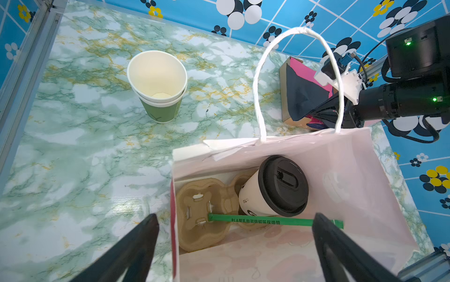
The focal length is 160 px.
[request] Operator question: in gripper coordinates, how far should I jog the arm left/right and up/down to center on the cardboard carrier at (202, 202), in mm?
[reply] left: 61mm, down: 178mm
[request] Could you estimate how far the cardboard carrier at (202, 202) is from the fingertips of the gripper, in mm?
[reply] roughly 250mm
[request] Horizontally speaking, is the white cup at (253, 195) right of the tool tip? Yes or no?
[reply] yes
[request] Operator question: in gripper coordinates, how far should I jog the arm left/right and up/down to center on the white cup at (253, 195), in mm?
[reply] right: 35mm, down: 115mm
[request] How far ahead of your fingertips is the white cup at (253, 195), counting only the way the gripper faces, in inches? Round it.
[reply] roughly 5in
